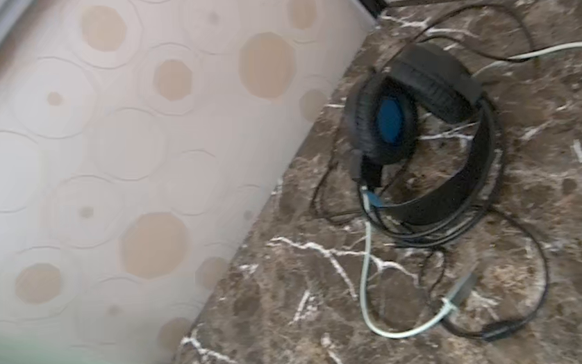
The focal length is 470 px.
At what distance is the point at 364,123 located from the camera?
528 millimetres

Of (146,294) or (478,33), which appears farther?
(146,294)

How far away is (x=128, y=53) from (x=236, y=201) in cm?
27.9

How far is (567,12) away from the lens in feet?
1.571

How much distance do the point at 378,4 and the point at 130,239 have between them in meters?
0.572

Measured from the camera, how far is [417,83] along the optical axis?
484 mm

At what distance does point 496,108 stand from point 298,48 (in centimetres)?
43.2

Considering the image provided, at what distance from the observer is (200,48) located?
77.3 cm

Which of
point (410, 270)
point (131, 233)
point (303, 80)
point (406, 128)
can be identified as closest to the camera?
point (410, 270)

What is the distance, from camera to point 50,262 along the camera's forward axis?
0.749 meters

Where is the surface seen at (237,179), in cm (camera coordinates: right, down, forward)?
(-8.6, -0.5, 84.5)

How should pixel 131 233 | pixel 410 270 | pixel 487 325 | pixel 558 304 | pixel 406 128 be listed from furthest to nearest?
pixel 131 233
pixel 406 128
pixel 410 270
pixel 487 325
pixel 558 304

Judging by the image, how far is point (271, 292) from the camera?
2.172 ft

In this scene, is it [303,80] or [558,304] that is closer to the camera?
[558,304]

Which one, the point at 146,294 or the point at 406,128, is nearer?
the point at 406,128

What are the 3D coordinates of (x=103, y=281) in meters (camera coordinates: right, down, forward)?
(-0.279, 0.143, 0.786)

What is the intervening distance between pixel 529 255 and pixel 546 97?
0.167 metres

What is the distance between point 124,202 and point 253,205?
0.683ft

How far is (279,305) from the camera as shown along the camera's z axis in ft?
2.081

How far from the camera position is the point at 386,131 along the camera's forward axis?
1.800ft

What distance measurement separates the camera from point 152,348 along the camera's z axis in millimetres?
842

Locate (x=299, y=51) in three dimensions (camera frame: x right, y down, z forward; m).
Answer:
(0.022, -0.219, 0.844)

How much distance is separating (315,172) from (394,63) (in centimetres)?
25.5
